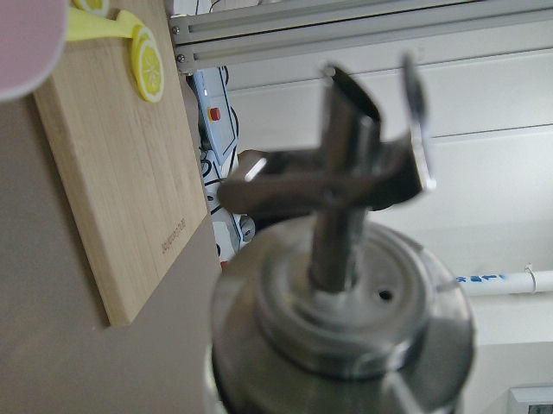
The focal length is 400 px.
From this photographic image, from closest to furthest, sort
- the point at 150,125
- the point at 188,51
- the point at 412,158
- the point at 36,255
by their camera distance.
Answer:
the point at 412,158 < the point at 36,255 < the point at 150,125 < the point at 188,51

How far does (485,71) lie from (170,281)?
7.823 feet

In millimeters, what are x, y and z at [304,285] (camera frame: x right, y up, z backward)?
(10, -30, -147)

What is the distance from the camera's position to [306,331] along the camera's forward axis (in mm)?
133

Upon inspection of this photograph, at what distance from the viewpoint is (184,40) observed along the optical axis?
1.633 feet

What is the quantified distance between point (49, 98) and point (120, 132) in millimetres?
76

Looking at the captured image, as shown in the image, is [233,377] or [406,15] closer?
[233,377]

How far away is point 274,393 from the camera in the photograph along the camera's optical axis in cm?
12.7

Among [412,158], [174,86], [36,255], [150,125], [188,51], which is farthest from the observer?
[188,51]

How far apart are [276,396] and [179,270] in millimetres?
359

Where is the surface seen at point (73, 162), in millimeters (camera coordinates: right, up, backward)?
(-139, 29, -271)

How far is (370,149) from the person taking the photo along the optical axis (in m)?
0.12

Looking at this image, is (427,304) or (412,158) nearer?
(412,158)

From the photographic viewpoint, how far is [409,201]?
0.400 ft

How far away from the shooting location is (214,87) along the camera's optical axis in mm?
977

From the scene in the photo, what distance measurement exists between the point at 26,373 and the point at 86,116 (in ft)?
0.56

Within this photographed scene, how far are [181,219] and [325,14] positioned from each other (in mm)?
297

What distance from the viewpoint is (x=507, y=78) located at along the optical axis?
2258 mm

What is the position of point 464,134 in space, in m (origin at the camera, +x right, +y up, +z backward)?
(1.105, 0.420, -2.362)

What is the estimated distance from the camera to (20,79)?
80 mm

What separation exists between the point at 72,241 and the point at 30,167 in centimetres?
6.0

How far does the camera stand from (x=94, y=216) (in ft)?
0.94

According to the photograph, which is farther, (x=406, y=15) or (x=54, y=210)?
(x=406, y=15)
